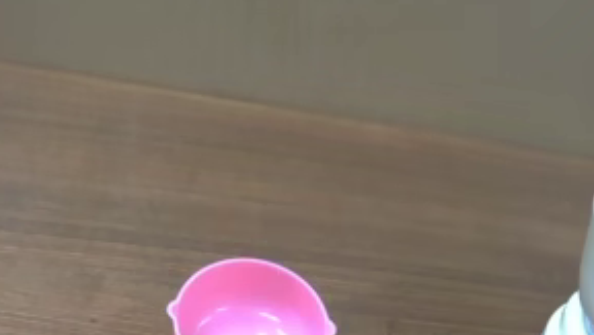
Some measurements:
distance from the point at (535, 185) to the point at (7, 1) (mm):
491
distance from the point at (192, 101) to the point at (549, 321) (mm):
357
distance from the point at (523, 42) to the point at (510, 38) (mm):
12
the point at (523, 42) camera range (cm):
60.3
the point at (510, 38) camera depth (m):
0.601
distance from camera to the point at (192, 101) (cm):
60.2
